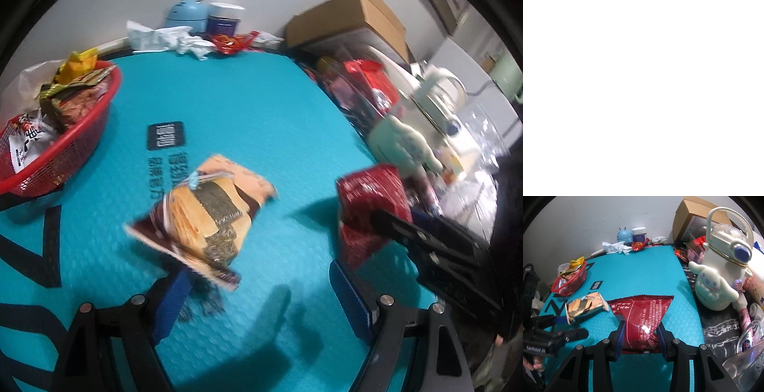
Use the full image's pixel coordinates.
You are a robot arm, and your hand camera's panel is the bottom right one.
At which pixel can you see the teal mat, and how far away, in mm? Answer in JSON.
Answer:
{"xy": [635, 268], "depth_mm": 286}

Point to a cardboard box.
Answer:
(688, 221)

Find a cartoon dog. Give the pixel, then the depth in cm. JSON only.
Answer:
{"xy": [719, 280], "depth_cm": 9.6}

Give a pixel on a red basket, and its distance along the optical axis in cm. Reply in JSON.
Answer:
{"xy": [569, 288], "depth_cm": 23.0}

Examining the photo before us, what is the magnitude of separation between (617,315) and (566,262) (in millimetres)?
790

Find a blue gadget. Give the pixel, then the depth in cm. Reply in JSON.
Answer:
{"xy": [624, 235], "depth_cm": 38.3}

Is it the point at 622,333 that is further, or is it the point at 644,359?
the point at 644,359

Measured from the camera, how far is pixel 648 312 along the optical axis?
0.108 metres

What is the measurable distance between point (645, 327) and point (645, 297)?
0.041m

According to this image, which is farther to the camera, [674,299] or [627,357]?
[674,299]

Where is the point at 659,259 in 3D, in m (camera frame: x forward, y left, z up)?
(0.301, -0.054, 0.119)

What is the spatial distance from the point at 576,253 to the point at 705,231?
0.759 m

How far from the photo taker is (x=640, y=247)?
36.5 cm

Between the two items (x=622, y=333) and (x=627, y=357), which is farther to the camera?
(x=627, y=357)

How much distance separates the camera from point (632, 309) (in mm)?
114

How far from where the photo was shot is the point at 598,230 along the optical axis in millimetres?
401

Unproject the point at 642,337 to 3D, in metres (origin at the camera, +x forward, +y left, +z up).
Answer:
(0.090, 0.001, -0.046)

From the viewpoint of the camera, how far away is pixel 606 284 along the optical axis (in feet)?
0.843

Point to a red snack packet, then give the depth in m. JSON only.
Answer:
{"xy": [643, 310], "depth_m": 0.109}

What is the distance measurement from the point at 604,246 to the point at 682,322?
475 millimetres

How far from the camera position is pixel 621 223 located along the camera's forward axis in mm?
388

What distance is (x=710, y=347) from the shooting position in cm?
11.2

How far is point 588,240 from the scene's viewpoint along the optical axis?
0.442m
